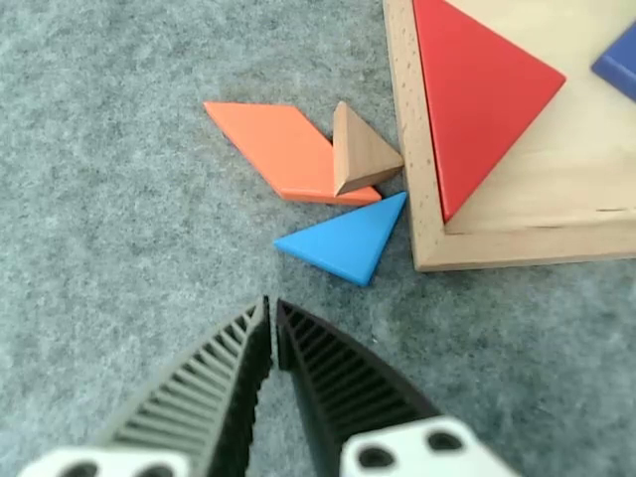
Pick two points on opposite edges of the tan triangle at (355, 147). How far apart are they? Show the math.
Actual size ≈ 2.0 cm
Opposite edges: (332, 148), (391, 146)
Size in the image = sqrt((391 - 332)^2 + (148 - 146)^2) = 59 px
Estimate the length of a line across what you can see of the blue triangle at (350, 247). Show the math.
Actual size ≈ 2.5 cm
Opposite edges: (339, 216), (365, 285)
Size in the image = sqrt((365 - 339)^2 + (285 - 216)^2) = 74 px
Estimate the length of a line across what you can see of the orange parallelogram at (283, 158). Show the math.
Actual size ≈ 2.7 cm
Opposite edges: (263, 178), (316, 128)
Size in the image = sqrt((316 - 263)^2 + (178 - 128)^2) = 73 px
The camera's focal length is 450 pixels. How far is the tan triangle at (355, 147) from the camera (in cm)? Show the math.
Depth = focal length * actual size / size in the image = 450 * 2.0 / 59 = 15.3 cm
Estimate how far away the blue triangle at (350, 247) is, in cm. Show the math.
Depth = focal length * actual size / size in the image = 450 * 2.5 / 74 = 15.2 cm
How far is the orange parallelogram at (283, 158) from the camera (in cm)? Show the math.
Depth = focal length * actual size / size in the image = 450 * 2.7 / 73 = 16.6 cm
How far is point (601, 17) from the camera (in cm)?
17.0
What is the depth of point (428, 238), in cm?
14.4
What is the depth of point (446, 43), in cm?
15.9
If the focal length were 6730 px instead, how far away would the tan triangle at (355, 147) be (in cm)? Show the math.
Depth = focal length * actual size / size in the image = 6730 * 2.0 / 59 = 228.1 cm
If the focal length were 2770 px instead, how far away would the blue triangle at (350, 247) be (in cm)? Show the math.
Depth = focal length * actual size / size in the image = 2770 * 2.5 / 74 = 93.6 cm
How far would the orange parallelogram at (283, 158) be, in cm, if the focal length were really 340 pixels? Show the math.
Depth = focal length * actual size / size in the image = 340 * 2.7 / 73 = 12.6 cm
